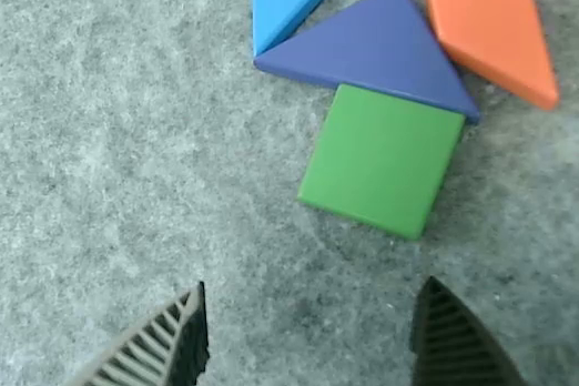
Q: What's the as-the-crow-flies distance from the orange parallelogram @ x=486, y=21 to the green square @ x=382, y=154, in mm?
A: 39
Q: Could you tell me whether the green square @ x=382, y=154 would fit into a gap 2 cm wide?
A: no
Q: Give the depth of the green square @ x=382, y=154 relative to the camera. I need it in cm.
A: 12.3
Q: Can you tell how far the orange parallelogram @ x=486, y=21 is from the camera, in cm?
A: 11.9
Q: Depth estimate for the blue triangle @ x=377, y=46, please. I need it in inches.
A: 5.0
